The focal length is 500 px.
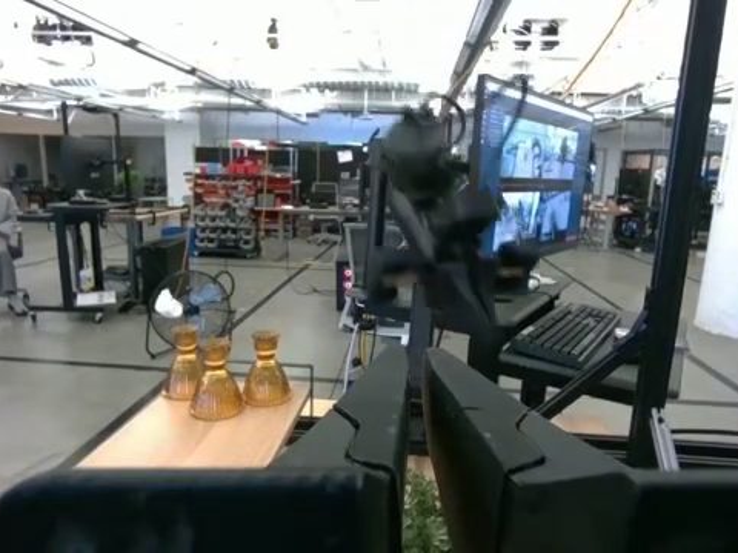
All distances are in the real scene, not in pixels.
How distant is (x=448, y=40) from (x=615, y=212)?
1.98 metres

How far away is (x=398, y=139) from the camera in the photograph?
483mm

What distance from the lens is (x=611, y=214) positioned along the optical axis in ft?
13.80

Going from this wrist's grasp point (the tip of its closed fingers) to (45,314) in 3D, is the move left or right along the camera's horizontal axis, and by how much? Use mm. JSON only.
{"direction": "left", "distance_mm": 2033}

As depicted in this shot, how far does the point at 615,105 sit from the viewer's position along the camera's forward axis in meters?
4.30

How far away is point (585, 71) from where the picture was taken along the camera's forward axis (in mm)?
4049

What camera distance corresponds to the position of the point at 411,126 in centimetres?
48.5

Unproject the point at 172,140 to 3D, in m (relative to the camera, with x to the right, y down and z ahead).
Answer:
(-1.721, -1.194, 4.377)

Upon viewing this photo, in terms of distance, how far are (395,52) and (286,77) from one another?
3.029 ft

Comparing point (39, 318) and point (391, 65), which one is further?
point (391, 65)

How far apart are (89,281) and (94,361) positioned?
0.71 metres

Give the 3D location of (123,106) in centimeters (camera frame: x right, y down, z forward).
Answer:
(-205.3, -142.2, 416.7)

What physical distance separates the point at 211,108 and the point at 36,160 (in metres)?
1.62

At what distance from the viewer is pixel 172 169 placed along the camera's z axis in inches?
174.51

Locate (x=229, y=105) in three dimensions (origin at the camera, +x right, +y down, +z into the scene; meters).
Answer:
(-1.211, -1.492, 4.345)

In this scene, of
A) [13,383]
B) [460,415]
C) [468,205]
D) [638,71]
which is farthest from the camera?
[638,71]

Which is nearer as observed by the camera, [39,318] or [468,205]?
[468,205]

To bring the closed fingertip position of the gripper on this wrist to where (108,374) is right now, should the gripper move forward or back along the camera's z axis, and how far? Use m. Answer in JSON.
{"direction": "forward", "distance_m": 2.342}

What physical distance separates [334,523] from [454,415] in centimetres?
4.8

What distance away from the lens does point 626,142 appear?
4311 mm

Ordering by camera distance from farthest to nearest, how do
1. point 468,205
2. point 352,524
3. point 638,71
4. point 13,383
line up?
point 638,71 > point 13,383 > point 468,205 > point 352,524

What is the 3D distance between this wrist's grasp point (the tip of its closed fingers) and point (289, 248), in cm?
417.9

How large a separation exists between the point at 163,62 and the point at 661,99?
411.8 cm

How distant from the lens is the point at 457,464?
81mm

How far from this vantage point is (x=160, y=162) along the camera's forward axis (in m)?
4.38

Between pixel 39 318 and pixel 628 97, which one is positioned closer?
pixel 39 318

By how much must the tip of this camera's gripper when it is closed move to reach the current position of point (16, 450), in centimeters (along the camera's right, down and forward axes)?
(-136.5, 64.9, 178.2)
